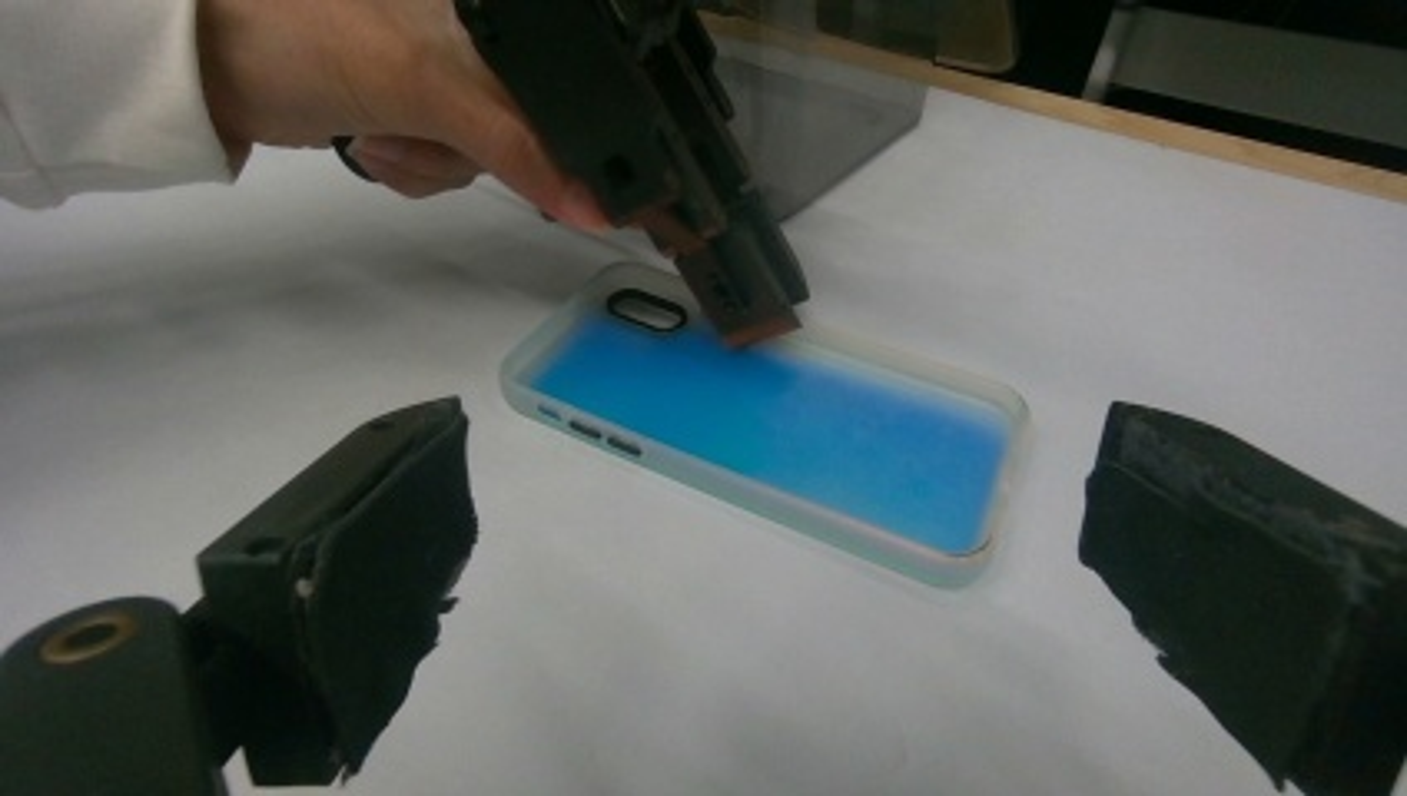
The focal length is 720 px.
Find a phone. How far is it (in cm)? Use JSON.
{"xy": [847, 439], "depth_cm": 21.0}
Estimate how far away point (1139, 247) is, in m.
0.293
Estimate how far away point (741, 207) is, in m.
0.221
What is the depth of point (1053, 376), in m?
0.234
